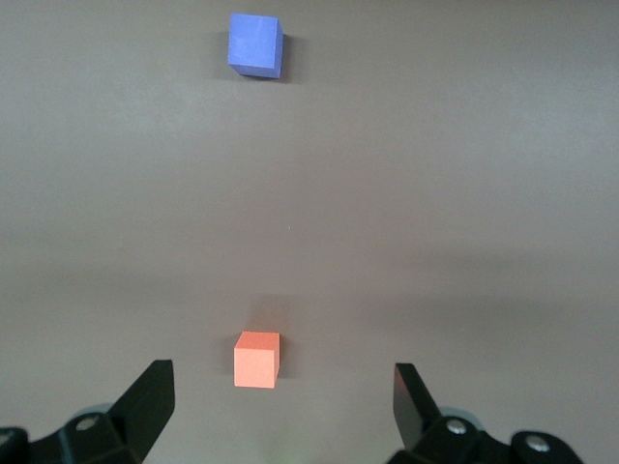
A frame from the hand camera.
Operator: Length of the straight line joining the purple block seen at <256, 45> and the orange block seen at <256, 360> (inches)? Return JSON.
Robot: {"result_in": 17.0}
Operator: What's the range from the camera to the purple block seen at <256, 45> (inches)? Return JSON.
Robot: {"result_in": 18.3}
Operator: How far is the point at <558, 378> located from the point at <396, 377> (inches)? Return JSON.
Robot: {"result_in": 24.0}
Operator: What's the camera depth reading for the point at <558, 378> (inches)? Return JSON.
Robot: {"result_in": 23.7}
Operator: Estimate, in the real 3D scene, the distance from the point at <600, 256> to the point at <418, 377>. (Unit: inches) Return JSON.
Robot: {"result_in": 22.8}
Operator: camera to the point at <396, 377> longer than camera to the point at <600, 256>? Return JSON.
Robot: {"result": false}
